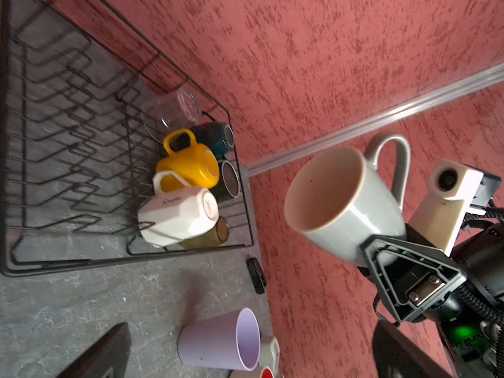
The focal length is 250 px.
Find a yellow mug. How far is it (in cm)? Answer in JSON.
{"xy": [188, 163], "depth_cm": 43.8}
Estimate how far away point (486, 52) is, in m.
0.689
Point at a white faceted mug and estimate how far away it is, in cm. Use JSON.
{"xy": [176, 212], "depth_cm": 37.2}
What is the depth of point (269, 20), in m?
0.494
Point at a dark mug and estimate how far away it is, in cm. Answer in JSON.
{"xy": [229, 180], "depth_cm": 53.4}
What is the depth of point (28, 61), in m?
0.327
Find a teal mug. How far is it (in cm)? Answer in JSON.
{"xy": [212, 136], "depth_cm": 52.4}
